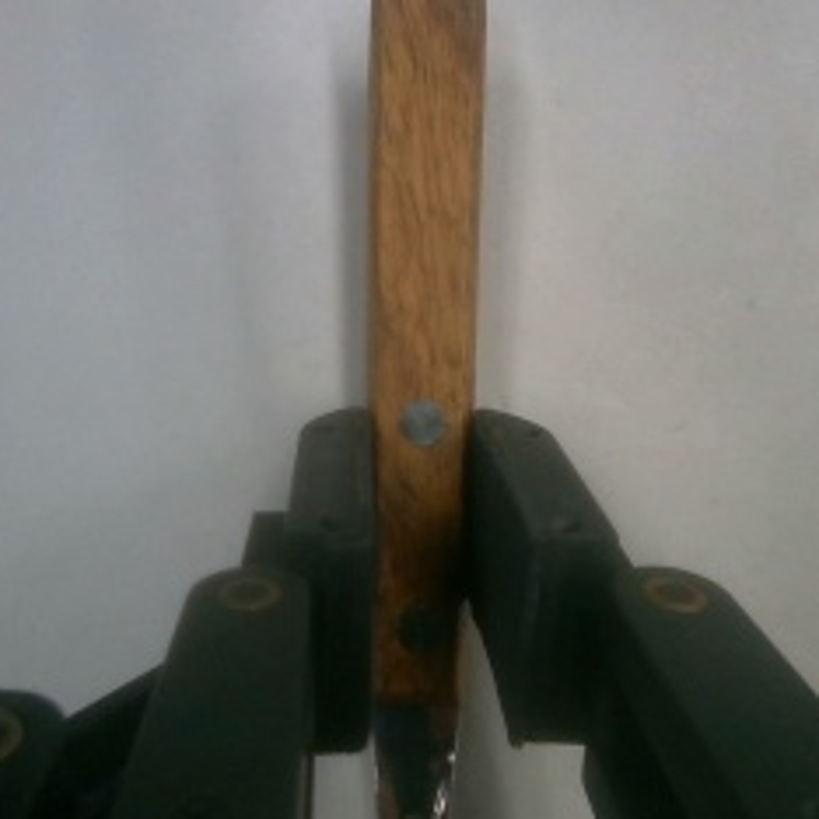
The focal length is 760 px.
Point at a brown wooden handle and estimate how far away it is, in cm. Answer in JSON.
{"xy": [425, 211], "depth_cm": 8.2}
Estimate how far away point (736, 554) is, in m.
0.11
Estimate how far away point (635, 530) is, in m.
0.11
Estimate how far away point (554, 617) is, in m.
0.07
